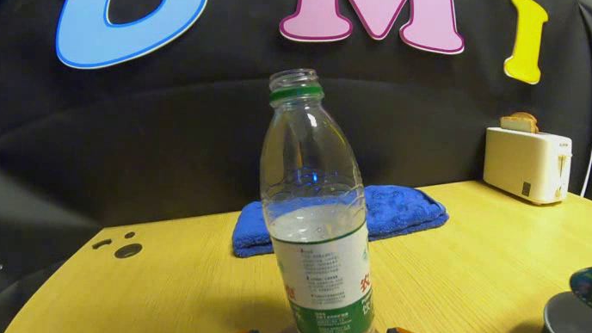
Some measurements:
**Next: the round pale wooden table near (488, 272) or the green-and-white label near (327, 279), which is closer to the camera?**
The green-and-white label.

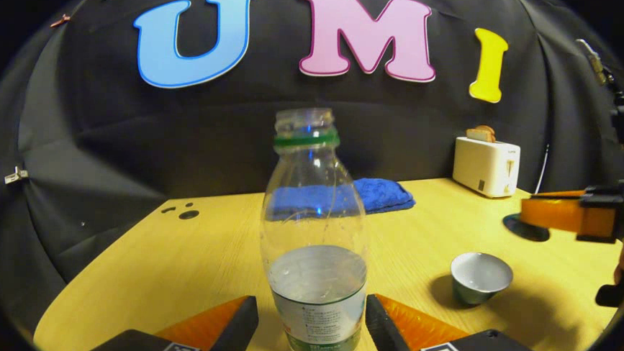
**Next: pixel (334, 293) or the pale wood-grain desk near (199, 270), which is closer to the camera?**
Pixel (334, 293).

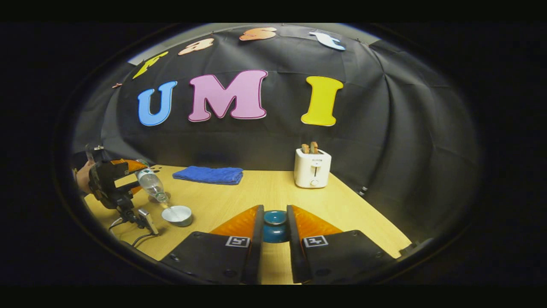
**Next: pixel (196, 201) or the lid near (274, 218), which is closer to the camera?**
The lid near (274, 218).

